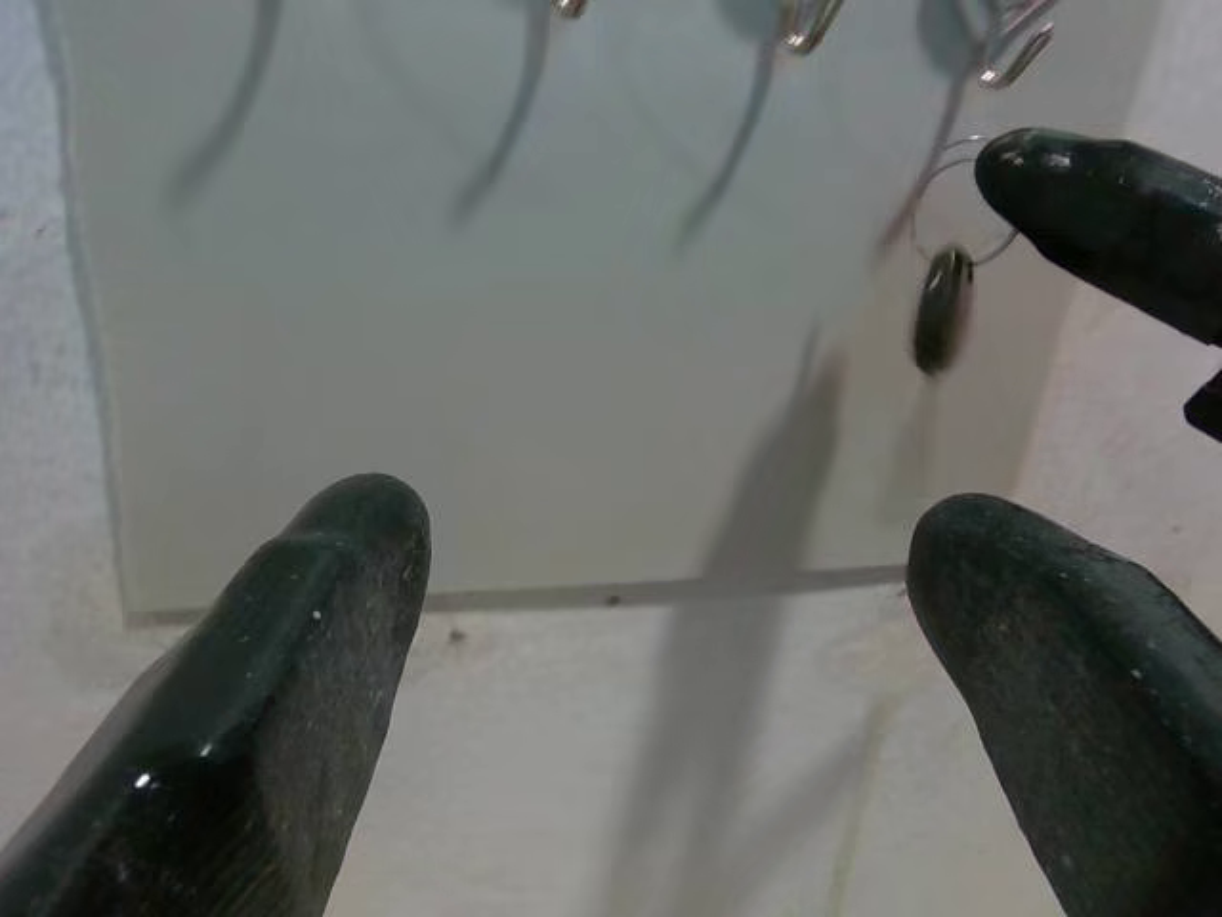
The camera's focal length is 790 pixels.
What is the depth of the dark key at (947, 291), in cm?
24.9
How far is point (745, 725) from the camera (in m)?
0.306
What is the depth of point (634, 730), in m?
0.292
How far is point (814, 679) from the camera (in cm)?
30.6
